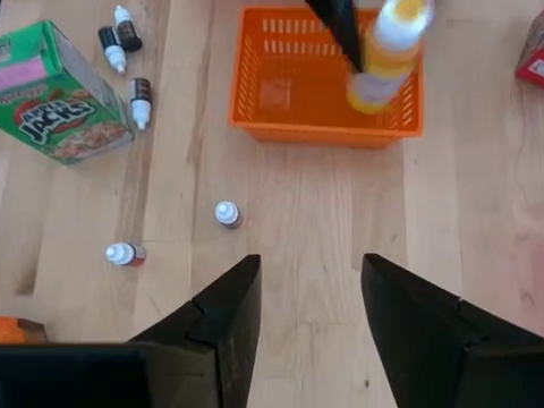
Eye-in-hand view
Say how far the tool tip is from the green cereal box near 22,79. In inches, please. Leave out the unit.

9.3

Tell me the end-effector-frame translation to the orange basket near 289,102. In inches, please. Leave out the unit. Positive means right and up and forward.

0.1, 1.0, 10.6

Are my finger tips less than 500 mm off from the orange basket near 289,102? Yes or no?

Yes

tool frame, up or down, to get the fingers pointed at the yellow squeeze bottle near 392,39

up

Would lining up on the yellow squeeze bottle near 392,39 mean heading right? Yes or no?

Yes

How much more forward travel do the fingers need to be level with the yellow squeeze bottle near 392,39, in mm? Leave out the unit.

170

